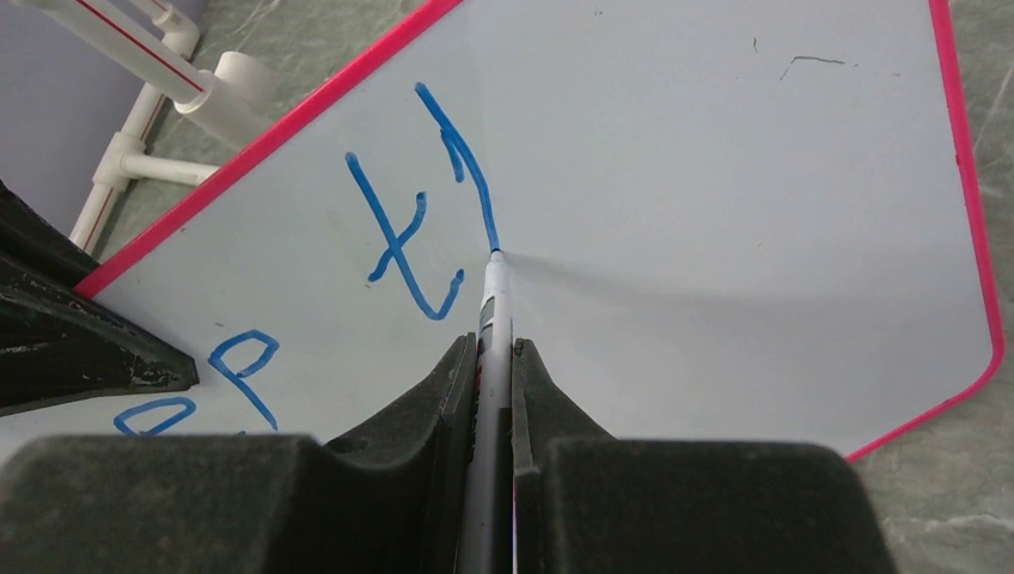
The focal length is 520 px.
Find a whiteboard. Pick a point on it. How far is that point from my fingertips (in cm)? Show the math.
Where the fingertips would meet: pixel (496, 350), depth: about 14.9 cm
Whiteboard: pixel (706, 144), depth: about 17.7 cm
Forward = object depth - fingertip depth = 17.7 - 14.9 = 2.8 cm
Right of the fingertips: about 7.1 cm
Down from the fingertips: about -6.7 cm
Total distance = sqrt(forward^2 + right^2 + down^2) = sqrt(2.8^2 + 7.1^2 + (-6.7)^2) = 10.2 cm
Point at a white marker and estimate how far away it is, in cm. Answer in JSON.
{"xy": [483, 549], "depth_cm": 7.8}
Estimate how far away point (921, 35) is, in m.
0.17
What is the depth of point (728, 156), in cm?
18.0
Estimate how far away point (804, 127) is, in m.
0.18
